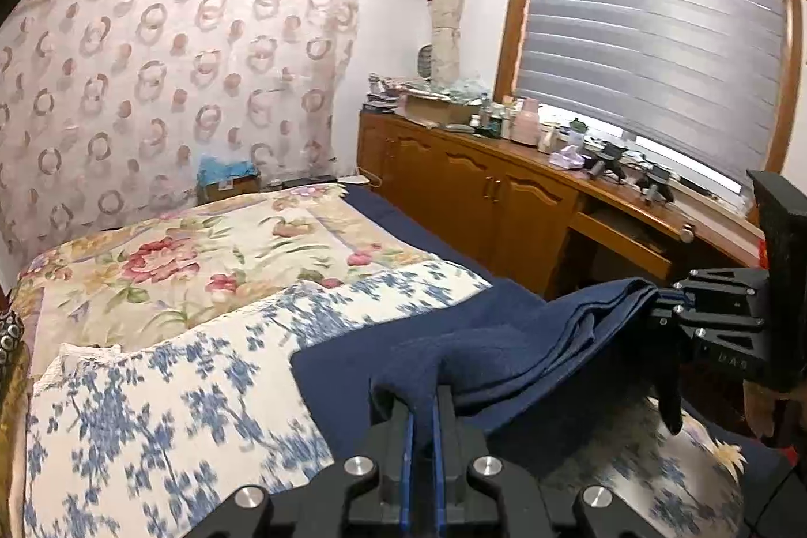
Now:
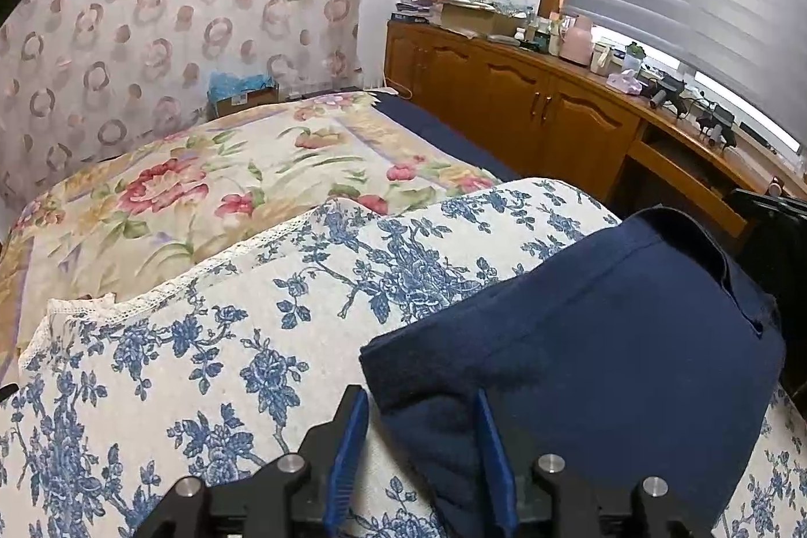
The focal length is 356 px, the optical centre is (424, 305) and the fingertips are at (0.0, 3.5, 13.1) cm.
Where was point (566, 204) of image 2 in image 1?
[445, 278]
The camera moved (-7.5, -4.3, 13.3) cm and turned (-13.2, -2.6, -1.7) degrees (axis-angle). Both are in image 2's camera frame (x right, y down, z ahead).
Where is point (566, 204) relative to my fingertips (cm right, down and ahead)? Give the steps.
Same point in image 1: (445, 278)
Lens distortion: too large to triangulate
Depth by eye ≈ 28.0 cm
Right of the camera ≈ 12.2 cm
Down from the camera ≈ -8.7 cm
From the fingertips = (right, down, depth) - fingertips = (12.2, -8.7, 28.0) - (0.0, 3.5, 13.1) = (12.2, -12.2, 14.9) cm
Between the fingers? no
